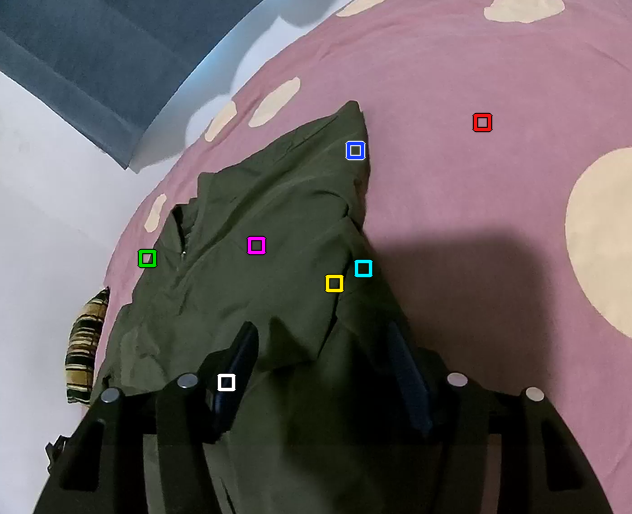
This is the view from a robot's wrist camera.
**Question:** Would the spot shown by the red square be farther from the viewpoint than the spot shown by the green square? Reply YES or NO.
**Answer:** NO.

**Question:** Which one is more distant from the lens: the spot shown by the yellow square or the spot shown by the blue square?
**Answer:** The spot shown by the blue square.

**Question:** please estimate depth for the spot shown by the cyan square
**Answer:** About 14 cm.

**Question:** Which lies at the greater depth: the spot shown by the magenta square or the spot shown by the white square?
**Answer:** The spot shown by the magenta square.

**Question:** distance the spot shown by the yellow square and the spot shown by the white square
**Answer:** About 8 cm.

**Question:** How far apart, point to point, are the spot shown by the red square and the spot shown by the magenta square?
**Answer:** About 18 cm.

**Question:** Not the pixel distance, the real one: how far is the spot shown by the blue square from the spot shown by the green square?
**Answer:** About 51 cm.

